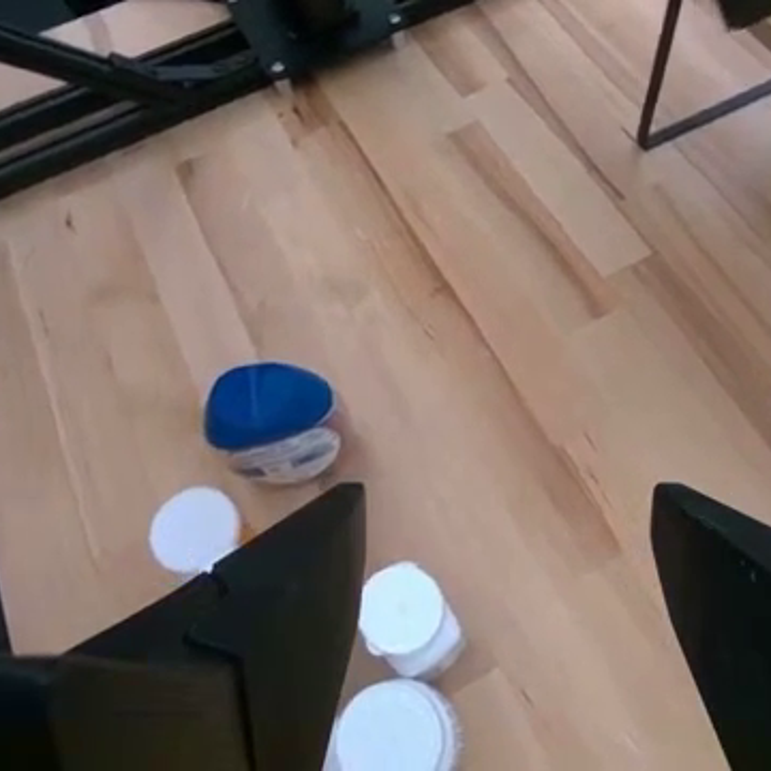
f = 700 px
**What is the Euclidean distance from the gripper fingertips to the blue-capped bottle at pixel (273, 403), in cm? Return JSON.**
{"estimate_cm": 26.5}

**Is the gripper currently to the right of the white cap at pixel (195, 523), so that it must move left? Return JSON.**
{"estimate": true}

**how far do the fingers have to go forward to get to the white cap at pixel (195, 523)
Measure in cm. Return JSON.**
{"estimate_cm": 21.1}

